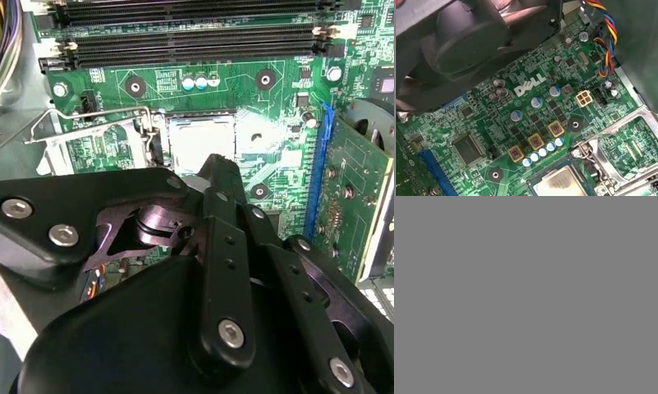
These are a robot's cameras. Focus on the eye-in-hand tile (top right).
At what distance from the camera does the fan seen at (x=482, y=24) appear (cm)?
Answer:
11.0cm
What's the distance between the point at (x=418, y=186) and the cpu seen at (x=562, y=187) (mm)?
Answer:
102mm
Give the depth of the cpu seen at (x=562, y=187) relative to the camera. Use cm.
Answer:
20.3cm
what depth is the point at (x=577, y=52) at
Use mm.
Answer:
216mm
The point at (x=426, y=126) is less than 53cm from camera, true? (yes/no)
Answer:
yes
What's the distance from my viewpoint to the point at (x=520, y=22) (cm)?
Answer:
14.6cm
